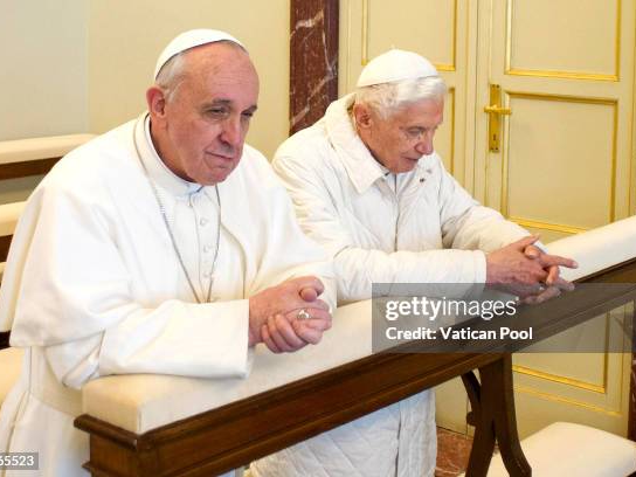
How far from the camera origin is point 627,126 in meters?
4.93

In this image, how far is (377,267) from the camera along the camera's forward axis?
3.19 meters

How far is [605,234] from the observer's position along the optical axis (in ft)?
12.0

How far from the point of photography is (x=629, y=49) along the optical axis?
16.0 ft

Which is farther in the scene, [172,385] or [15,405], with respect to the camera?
[15,405]

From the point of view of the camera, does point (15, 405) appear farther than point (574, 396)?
No

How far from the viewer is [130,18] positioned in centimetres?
658

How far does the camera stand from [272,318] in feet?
7.94

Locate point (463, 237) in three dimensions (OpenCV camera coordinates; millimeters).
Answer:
(451, -2, 3625)

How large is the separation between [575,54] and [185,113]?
2870 millimetres

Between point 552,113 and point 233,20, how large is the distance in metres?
1.93

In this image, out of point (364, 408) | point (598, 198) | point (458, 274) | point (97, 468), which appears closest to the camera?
point (97, 468)

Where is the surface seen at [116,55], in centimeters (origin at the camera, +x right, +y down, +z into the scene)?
(-115, -105, 667)

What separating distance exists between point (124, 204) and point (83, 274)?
0.24 meters

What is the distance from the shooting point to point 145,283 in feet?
8.71

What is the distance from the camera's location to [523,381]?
540 centimetres

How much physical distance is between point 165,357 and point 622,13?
3239 millimetres

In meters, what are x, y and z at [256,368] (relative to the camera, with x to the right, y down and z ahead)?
(-0.13, 0.27, 2.41)

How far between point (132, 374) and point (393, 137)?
133 cm

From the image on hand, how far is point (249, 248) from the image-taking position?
115 inches

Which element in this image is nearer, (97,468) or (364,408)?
(97,468)

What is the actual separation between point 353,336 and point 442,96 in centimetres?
106

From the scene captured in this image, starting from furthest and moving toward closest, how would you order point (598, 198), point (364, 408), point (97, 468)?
point (598, 198) → point (364, 408) → point (97, 468)
